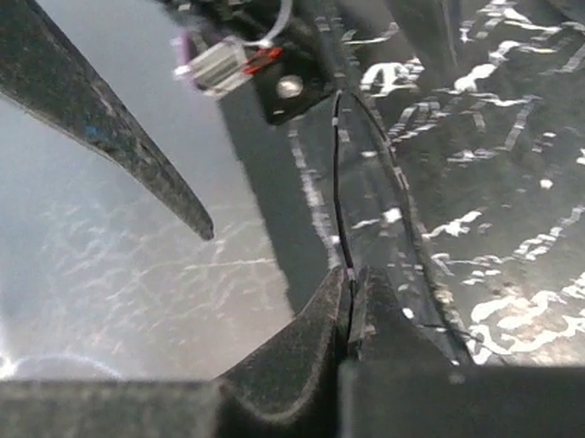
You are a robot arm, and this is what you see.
What depth does the camera see the spot at pixel (87,349) at, in cm? Answer in JSON.

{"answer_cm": 63.8}

Between the spot at pixel (295,177) and the spot at pixel (561,80), which is further from where the shot was taken? Answer in JSON.

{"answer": "spot at pixel (295,177)"}

Could you estimate how far the spot at pixel (552,202) is from the camera, in cm? Answer in JSON.

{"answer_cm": 39.6}

Is it the spot at pixel (317,360) or the spot at pixel (413,395) that's closer to the camera? Answer in JSON.

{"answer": "spot at pixel (413,395)"}

